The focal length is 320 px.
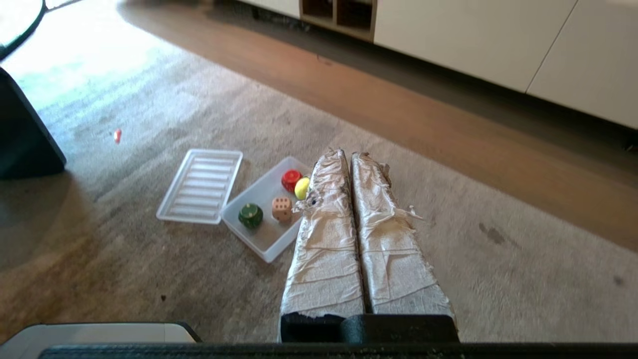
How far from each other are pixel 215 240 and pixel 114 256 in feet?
0.865

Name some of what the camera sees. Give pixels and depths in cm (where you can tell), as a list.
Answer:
- beige die (282,208): 86.4 cm
- clear box (258,240)

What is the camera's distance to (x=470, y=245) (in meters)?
0.848

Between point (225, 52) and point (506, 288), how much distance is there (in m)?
1.445

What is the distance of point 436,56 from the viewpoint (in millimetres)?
1190

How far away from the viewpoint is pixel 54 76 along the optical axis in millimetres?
1400

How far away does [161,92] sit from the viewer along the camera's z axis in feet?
4.267

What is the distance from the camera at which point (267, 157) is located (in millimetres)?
1055

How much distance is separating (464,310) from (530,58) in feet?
2.682

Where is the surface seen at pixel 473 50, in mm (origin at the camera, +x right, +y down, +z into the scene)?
(534, -457, 1098)

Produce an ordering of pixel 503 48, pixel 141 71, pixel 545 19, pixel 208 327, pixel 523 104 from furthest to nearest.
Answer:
1. pixel 141 71
2. pixel 523 104
3. pixel 503 48
4. pixel 545 19
5. pixel 208 327

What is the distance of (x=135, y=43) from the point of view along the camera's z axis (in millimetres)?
1568

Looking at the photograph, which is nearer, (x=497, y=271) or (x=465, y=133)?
(x=497, y=271)

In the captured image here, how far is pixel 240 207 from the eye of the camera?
0.897 metres

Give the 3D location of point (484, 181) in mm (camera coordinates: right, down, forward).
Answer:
(514, -1, 988)

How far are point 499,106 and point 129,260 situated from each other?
1.344 m

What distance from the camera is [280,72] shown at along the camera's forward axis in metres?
1.382

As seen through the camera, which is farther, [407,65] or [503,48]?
[407,65]
